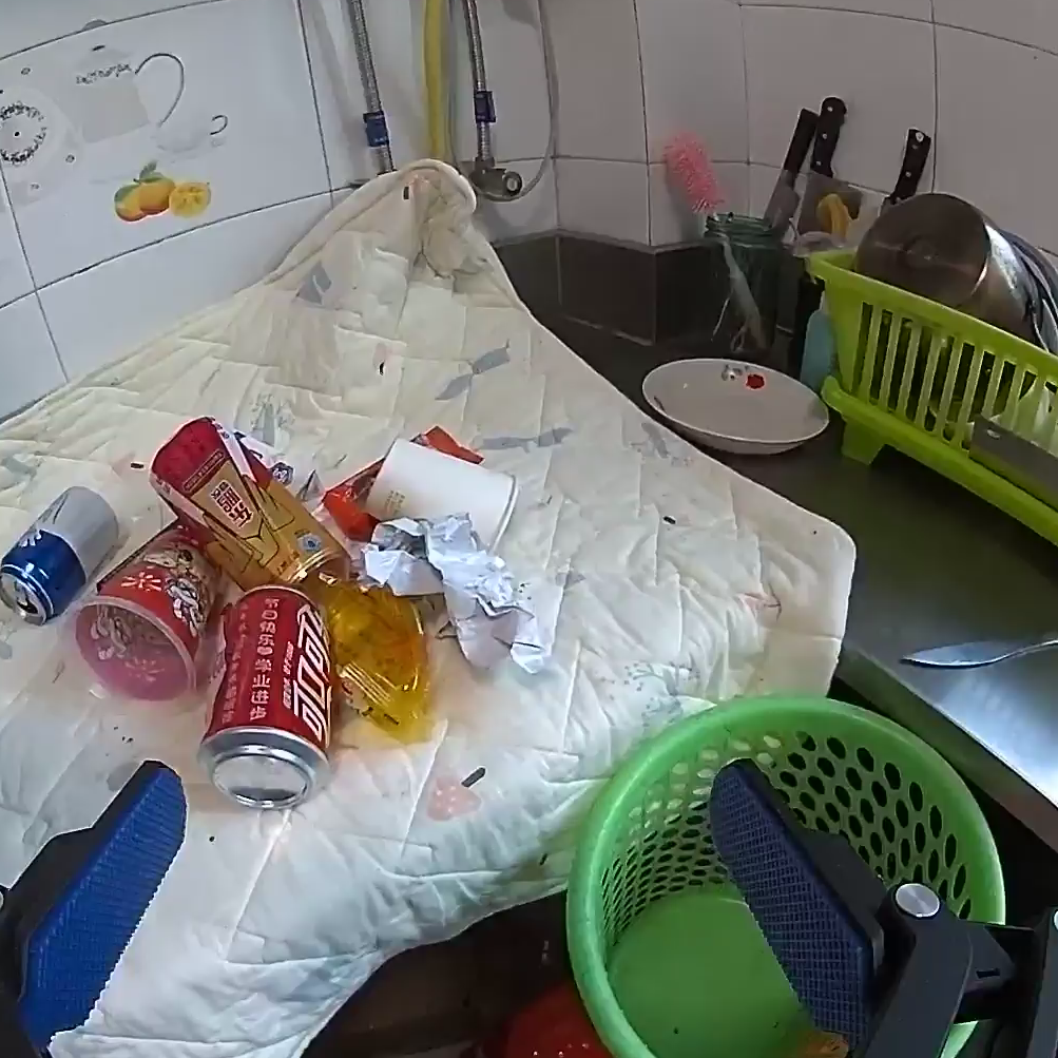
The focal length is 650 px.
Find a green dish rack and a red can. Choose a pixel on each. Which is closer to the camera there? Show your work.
Green dish rack: pixel (920, 368), depth ≈ 40.2 cm
Red can: pixel (270, 720), depth ≈ 28.4 cm
Compare the depths: 28.4 < 40.2
Closer: red can
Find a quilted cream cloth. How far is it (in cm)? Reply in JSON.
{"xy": [704, 587], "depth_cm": 39.8}
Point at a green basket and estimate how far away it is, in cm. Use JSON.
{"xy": [692, 1006], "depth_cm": 42.1}
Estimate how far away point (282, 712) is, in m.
0.29
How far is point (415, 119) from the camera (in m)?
0.59
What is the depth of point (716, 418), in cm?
56.8
